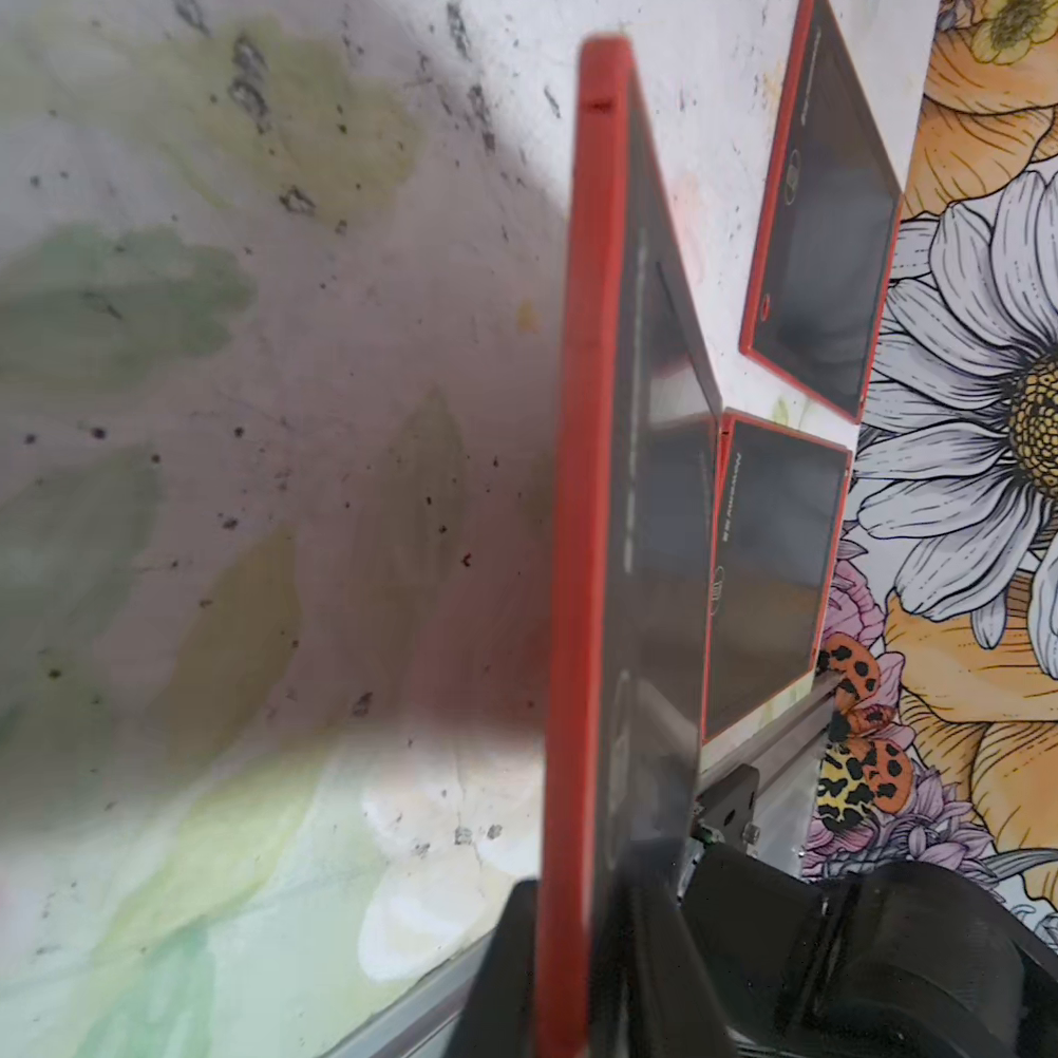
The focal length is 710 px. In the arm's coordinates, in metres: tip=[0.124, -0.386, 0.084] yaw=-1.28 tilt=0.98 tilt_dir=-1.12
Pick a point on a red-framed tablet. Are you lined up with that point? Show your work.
Red-framed tablet: at (832, 186)
Going straight down, the gripper lands at: (266, 724)
Error right in the image ≈ 0.323 m
Error up in the image ≈ 0.110 m
Image right, in the arm's axes = (cos(yaw), sin(yaw)) = (cos(-1.28), sin(-1.28)) = (0.287, -0.958)
Image up, in the arm's axes = (-sin(yaw), cos(yaw)) = (0.958, 0.287)
Move = error right * image right + error up * image up = 0.323 * (0.287, -0.958) + 0.110 * (0.958, 0.287) = (0.198, -0.278) m
Target = tip + move = (0.124, -0.386) + (0.198, -0.278) = (0.322, -0.664) m
Length of the move = sqrt(0.198^2 + (-0.278)^2) = 0.341 m
Lined up (within 0.02 m)? 0.341 >= 0.02, so no
